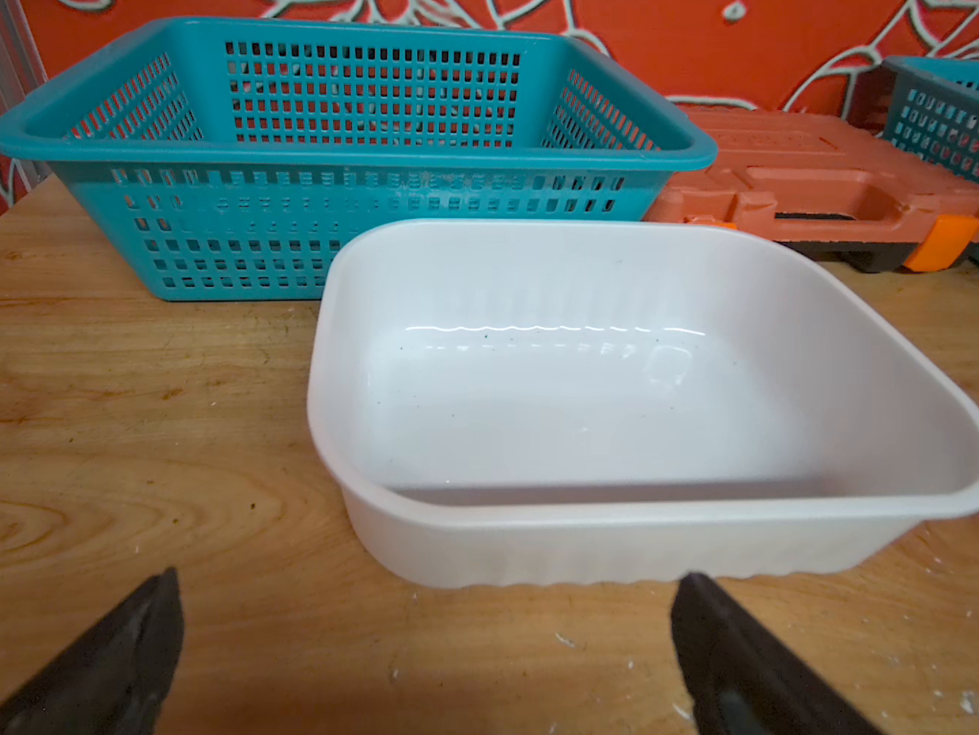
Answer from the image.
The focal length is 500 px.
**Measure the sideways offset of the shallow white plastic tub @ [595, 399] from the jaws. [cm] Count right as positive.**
8.6

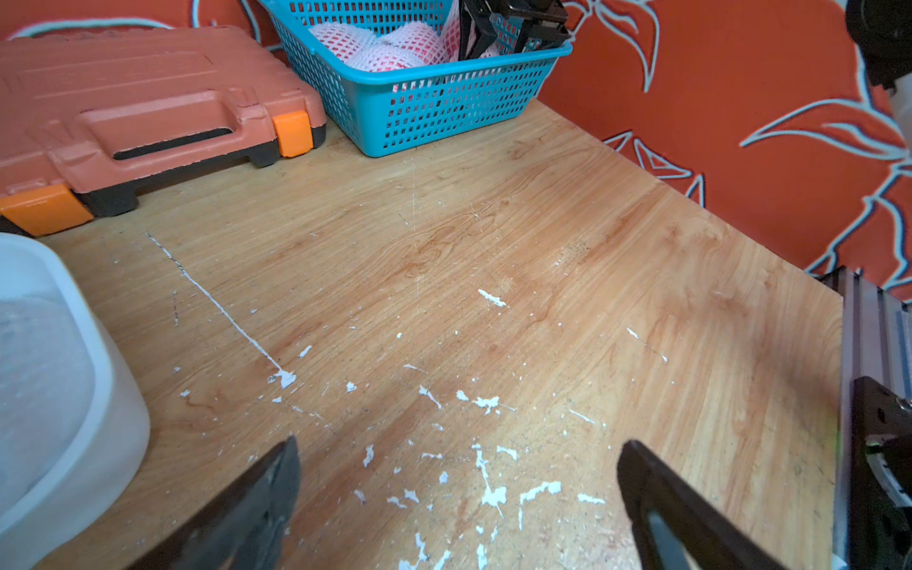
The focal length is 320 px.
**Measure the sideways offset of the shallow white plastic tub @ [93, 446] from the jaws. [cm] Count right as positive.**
-15.3

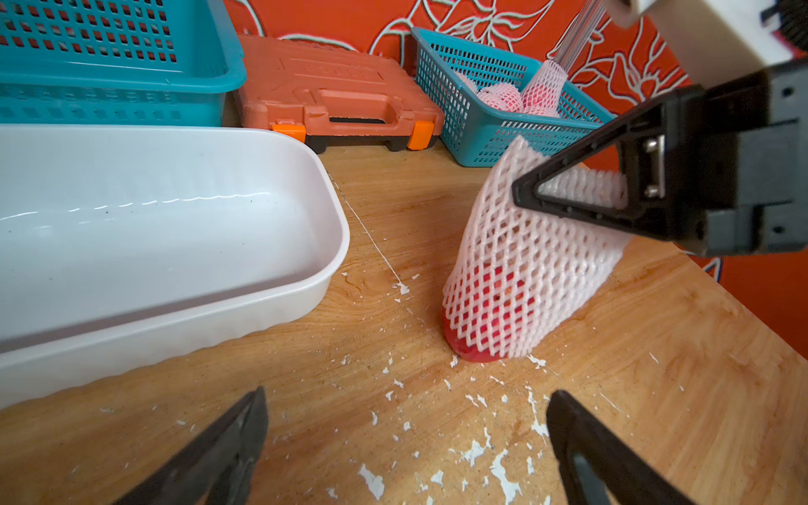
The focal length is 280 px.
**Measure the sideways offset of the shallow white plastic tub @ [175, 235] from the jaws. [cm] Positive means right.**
-19.4

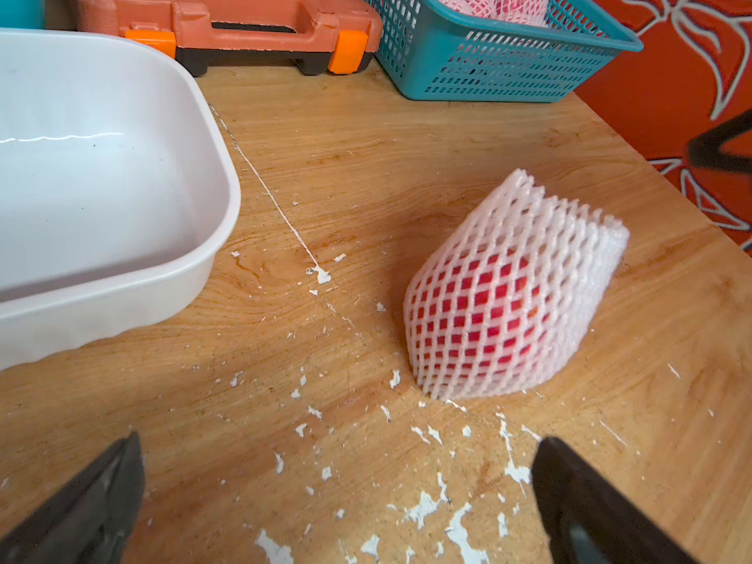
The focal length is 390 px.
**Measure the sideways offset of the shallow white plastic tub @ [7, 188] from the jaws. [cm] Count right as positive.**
-19.0

